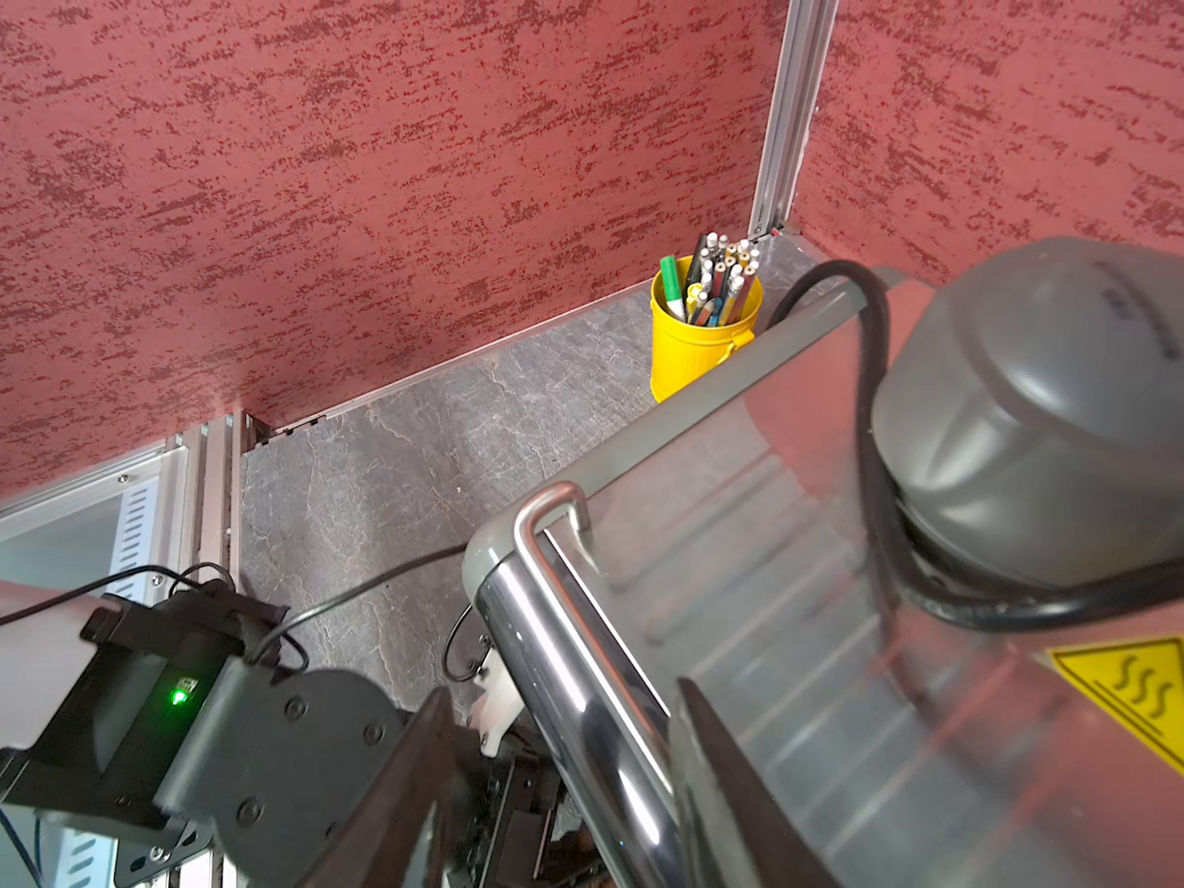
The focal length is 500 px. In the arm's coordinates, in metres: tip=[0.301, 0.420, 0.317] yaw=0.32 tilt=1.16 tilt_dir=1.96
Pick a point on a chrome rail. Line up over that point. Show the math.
Chrome rail: at (547, 508)
Going straight down, the gripper lands at: (622, 831)
Gap right in the picture ~ -0.005 m
Gap up in the picture ~ 0.054 m
Picture right, in the arm's axes = (cos(yaw), sin(yaw)) = (cos(0.32), sin(0.32)) = (0.949, 0.315)
Picture up, in the arm's axes = (-sin(yaw), cos(yaw)) = (-0.315, 0.949)
Move = gap right * picture right + gap up * picture up = -0.005 * (0.949, 0.315) + 0.054 * (-0.315, 0.949) = (-0.022, 0.050) m
Goal = tip + move = (0.301, 0.420) + (-0.022, 0.050) = (0.279, 0.470) m
Length of the move = sqrt((-0.022)**2 + 0.050**2) = 0.055 m
Lined up before moving (within 0.02 m)? 0.055 >= 0.02, so no
